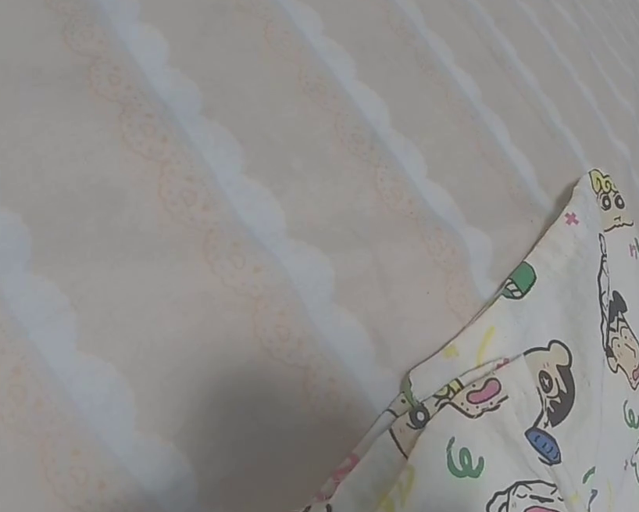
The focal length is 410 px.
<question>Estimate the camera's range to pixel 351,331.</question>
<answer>146 mm.</answer>
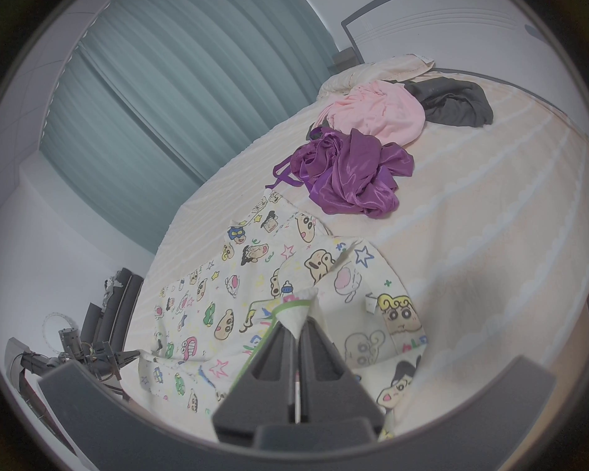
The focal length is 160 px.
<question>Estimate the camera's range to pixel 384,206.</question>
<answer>179 mm.</answer>
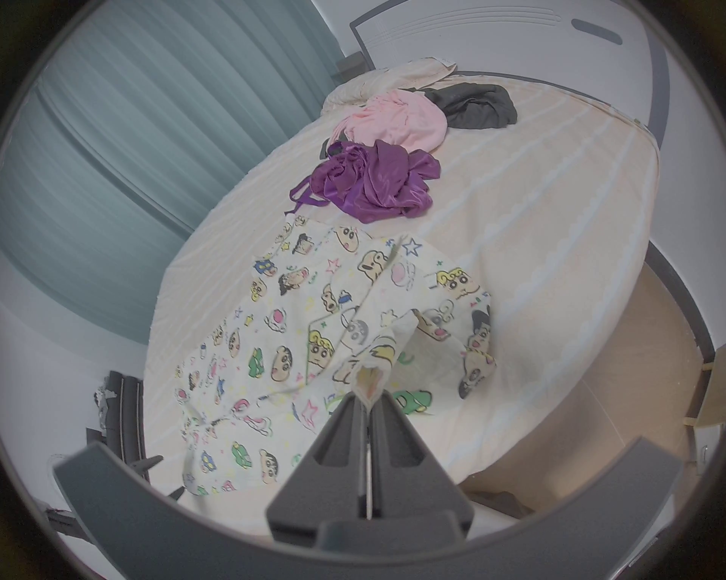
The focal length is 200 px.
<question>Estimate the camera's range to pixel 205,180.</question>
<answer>1023 mm.</answer>
